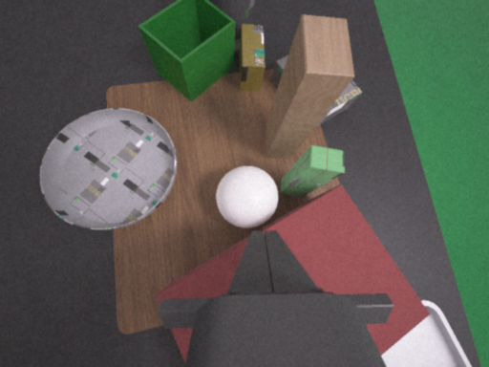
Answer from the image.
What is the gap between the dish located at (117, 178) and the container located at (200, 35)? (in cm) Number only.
5.0

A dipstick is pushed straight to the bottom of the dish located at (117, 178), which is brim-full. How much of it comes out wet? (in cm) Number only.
1.7

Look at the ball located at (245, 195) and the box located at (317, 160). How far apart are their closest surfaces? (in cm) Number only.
1.1

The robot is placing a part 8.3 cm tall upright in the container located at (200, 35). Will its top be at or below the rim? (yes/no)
No

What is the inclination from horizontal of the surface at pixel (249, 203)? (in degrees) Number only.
22

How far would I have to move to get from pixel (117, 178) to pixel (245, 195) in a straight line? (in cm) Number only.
13.8

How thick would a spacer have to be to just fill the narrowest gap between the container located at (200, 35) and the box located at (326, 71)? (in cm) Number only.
8.2

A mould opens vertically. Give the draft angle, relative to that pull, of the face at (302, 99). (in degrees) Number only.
0

